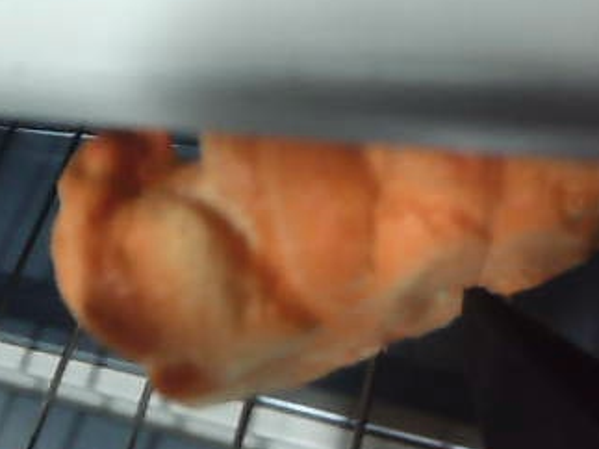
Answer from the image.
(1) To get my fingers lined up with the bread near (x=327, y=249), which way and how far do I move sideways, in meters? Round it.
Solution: right 0.02 meters
